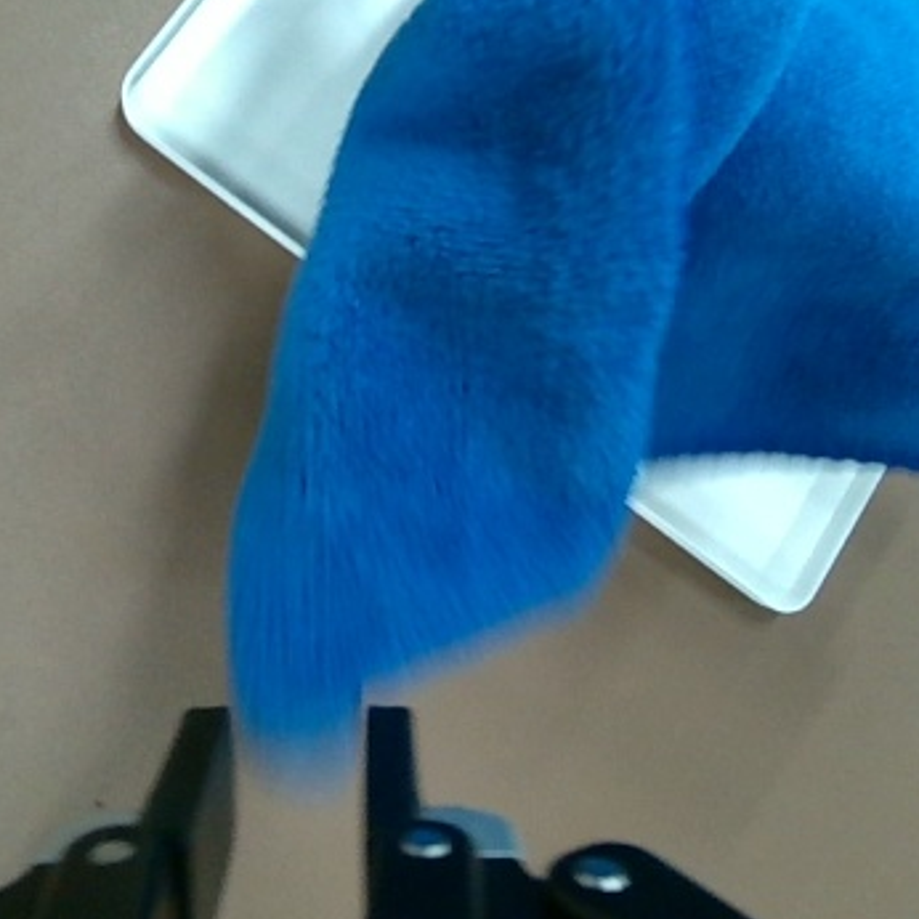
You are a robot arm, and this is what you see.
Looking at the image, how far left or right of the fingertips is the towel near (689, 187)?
5.6cm right, approximately.
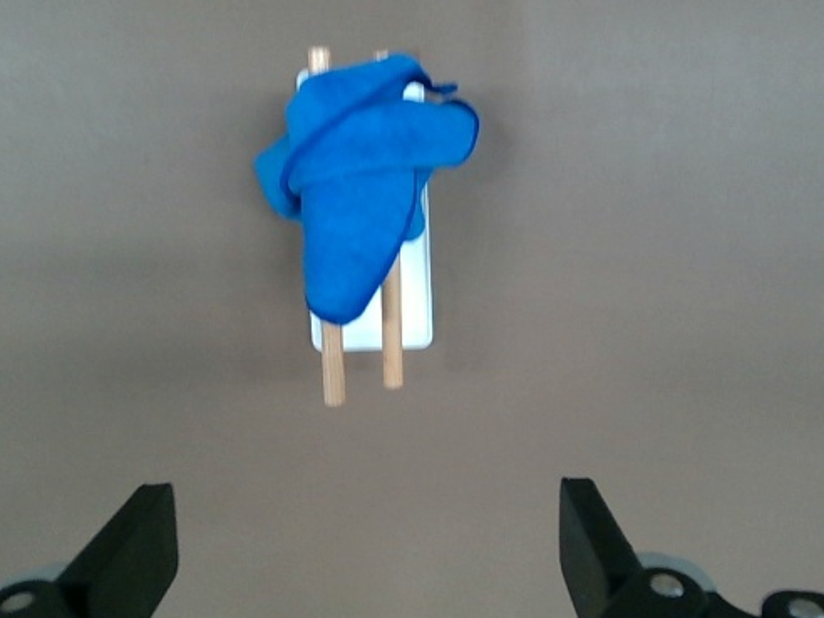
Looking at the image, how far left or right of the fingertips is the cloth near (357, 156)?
2.5cm left, approximately.
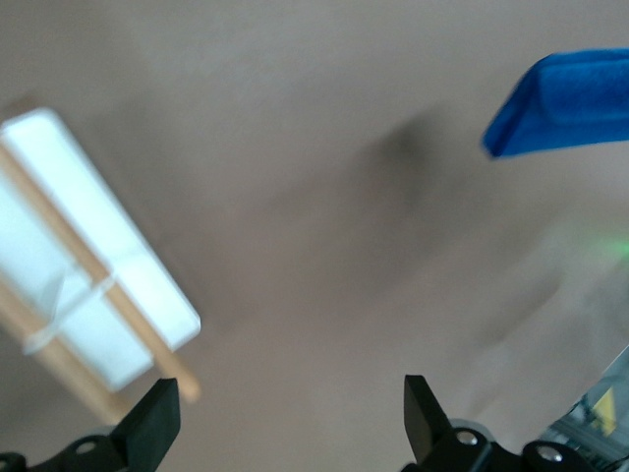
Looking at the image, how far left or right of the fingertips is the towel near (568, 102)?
24.8cm right, approximately.
